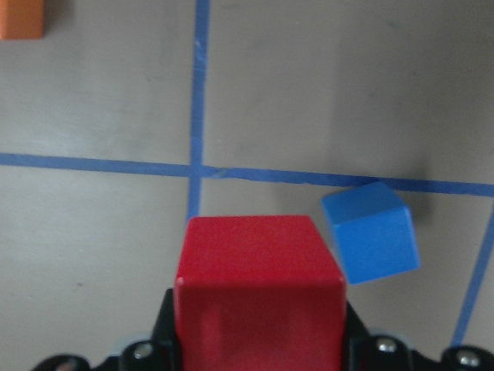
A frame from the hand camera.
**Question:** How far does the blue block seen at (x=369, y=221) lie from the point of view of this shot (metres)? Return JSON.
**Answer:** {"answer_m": 0.259}

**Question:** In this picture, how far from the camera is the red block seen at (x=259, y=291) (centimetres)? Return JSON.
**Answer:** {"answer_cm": 11.1}

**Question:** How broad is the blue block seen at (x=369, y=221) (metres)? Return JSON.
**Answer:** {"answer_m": 0.052}

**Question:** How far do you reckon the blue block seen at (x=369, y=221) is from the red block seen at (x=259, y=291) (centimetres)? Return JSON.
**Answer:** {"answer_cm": 17.1}

